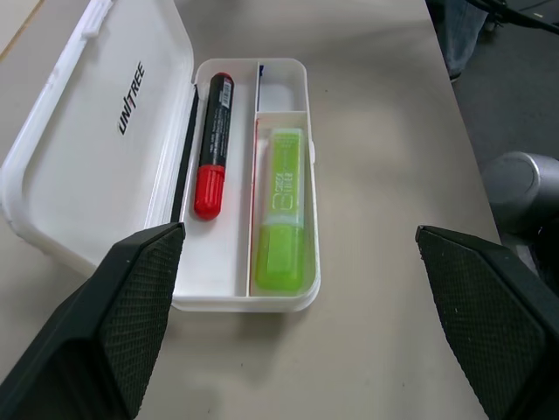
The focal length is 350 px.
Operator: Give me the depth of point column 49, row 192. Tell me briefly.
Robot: In this image, the depth of point column 49, row 192 is roughly 0.115 meters.
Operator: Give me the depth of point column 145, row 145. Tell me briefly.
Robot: In this image, the depth of point column 145, row 145 is roughly 0.187 meters.
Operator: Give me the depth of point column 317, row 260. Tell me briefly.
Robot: In this image, the depth of point column 317, row 260 is roughly 0.178 meters.
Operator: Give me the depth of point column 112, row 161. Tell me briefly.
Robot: In this image, the depth of point column 112, row 161 is roughly 0.157 meters.
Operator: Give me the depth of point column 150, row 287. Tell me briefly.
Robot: In this image, the depth of point column 150, row 287 is roughly 0.077 meters.
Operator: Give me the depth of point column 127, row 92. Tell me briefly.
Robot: In this image, the depth of point column 127, row 92 is roughly 0.172 meters.
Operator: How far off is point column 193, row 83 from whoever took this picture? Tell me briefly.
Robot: From where the picture was taken, point column 193, row 83 is about 0.261 meters away.
